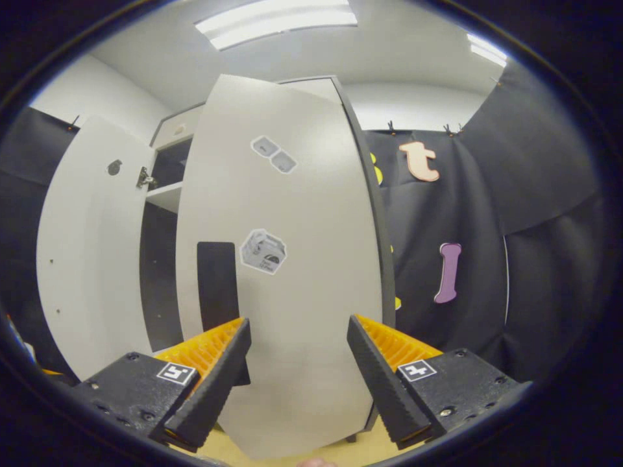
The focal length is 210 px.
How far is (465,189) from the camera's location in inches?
30.94

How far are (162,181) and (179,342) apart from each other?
20.26 inches

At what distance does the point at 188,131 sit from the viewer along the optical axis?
38.6 cm

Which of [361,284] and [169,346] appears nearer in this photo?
[361,284]

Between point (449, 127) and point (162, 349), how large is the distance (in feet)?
5.70

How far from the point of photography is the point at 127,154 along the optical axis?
11.56 inches

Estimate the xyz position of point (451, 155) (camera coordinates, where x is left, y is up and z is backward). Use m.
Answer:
(-0.752, 0.465, -0.851)

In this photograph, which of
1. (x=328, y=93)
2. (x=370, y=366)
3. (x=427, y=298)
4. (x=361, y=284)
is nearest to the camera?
(x=370, y=366)

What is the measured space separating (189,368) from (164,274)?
499 millimetres

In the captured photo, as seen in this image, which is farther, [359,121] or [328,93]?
[359,121]

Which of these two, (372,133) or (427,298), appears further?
(372,133)

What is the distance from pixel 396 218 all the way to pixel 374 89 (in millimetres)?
1191

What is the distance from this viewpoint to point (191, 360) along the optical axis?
74mm

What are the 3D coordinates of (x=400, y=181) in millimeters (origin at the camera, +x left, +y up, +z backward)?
(-401, 262, -850)

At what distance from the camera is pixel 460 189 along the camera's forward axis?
0.80 meters

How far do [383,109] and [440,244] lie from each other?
0.98m

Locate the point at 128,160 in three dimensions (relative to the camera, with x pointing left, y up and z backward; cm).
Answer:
(40.0, 19.2, -29.9)

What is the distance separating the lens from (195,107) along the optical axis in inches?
16.24

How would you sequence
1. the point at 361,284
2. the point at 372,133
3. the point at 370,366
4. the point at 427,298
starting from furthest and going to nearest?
the point at 372,133 > the point at 427,298 > the point at 361,284 > the point at 370,366

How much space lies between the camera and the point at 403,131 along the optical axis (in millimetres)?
955

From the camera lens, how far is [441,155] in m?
0.86

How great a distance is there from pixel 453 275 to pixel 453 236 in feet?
0.63

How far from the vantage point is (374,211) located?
0.30 m
